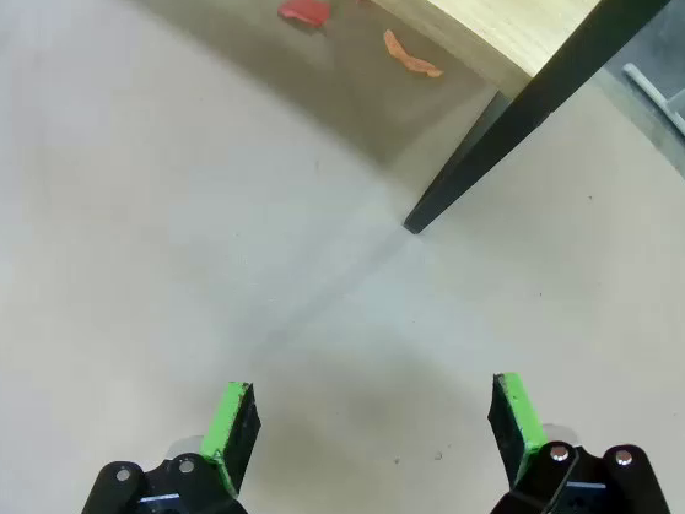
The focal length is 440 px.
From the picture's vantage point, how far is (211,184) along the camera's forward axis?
0.26m

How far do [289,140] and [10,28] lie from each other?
277 millimetres

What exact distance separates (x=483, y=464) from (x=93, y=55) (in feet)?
1.28

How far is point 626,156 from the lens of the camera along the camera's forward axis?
11.75 inches

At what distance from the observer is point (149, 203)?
25.4cm

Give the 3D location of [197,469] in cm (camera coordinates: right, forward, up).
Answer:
(-3.4, 9.0, -4.9)

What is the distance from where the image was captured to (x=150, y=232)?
0.25 meters

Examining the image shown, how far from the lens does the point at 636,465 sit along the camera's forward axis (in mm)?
77

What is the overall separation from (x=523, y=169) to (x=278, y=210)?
16.8cm

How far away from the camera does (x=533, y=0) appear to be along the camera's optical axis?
0.379ft

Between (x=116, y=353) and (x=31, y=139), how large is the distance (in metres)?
0.17

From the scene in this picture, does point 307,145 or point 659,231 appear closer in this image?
point 307,145

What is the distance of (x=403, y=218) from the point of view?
26.9 centimetres

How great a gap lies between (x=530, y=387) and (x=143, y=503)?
24.6 centimetres

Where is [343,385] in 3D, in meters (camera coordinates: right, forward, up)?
(0.000, 0.250, -0.075)

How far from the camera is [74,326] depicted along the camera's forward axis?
0.24 m

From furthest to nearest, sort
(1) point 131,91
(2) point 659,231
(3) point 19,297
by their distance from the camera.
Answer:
1. (2) point 659,231
2. (1) point 131,91
3. (3) point 19,297

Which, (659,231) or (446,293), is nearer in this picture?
(446,293)

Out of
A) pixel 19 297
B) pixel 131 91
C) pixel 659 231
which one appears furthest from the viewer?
pixel 659 231

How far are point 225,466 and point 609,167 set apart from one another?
330 mm

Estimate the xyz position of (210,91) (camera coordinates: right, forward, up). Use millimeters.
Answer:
(-87, 270, 109)

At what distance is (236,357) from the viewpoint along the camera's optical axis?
0.806 feet

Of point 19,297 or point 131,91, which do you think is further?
point 131,91
